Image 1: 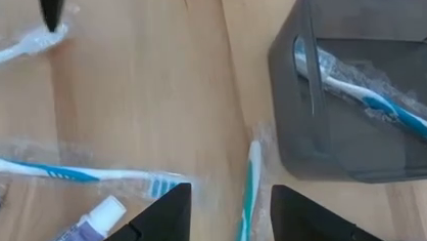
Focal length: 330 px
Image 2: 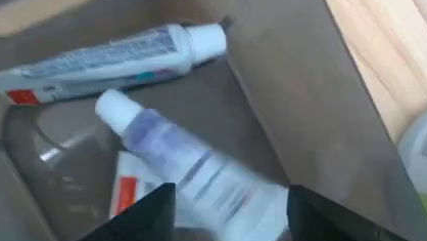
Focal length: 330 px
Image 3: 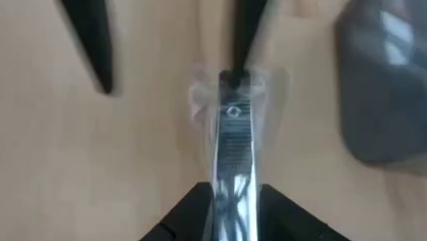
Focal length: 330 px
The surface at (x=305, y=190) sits 197 mm from the camera.
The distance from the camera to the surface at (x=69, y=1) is 96 mm.
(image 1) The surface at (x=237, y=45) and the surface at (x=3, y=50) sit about 175 mm from each other.
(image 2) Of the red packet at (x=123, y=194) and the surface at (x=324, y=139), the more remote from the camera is the surface at (x=324, y=139).
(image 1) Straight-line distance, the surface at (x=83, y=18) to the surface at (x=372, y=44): 247 mm.
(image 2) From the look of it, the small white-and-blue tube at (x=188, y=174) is 151 mm from the camera.
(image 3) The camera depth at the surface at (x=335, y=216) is 195 mm.
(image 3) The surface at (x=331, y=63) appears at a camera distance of 240 mm.
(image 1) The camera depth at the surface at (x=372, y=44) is 306 mm.
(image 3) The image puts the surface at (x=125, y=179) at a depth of 172 mm.
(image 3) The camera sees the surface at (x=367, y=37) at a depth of 212 mm.
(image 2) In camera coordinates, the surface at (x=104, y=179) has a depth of 162 mm.
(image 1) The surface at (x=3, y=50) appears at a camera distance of 235 mm.
